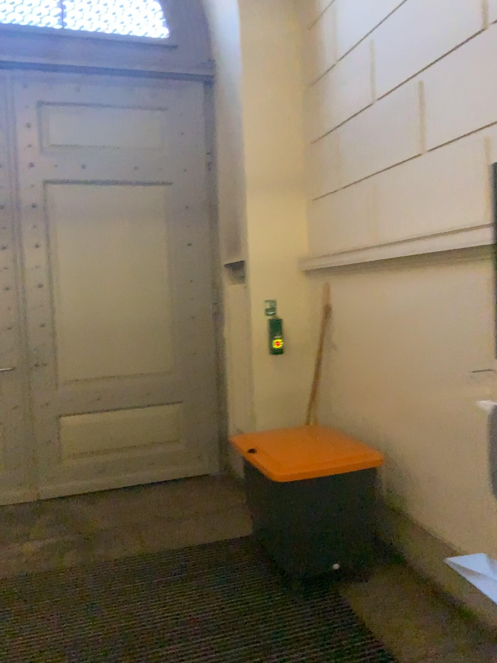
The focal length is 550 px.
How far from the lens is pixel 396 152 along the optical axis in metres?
2.87

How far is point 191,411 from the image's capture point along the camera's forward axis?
4.71 metres

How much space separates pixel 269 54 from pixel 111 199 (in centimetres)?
164

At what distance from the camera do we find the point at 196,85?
459cm

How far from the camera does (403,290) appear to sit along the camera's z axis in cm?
292

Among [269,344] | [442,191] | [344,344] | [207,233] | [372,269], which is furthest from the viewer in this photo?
[207,233]

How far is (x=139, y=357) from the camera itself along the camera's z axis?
4.58 metres

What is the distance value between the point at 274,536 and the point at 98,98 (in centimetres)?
352

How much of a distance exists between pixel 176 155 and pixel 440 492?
330 cm

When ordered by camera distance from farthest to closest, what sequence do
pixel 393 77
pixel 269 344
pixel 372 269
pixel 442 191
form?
pixel 269 344, pixel 372 269, pixel 393 77, pixel 442 191

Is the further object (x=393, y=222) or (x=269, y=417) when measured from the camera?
(x=269, y=417)

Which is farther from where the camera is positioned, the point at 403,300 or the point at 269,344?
the point at 269,344

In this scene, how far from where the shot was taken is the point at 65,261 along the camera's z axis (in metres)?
4.37

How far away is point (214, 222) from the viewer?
458 cm

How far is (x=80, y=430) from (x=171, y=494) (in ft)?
2.93

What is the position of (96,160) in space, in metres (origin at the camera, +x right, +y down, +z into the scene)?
(-1.21, -1.31, 4.41)

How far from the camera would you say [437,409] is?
2.66m

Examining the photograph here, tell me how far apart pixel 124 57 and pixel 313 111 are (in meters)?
1.65

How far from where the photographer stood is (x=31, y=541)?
357 cm

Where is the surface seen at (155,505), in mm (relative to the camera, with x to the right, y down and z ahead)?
(-685, 1344, 4102)

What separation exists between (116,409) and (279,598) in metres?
2.24

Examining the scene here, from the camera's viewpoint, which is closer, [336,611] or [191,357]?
[336,611]

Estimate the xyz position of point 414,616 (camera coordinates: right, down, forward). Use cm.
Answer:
(78, 136, 258)
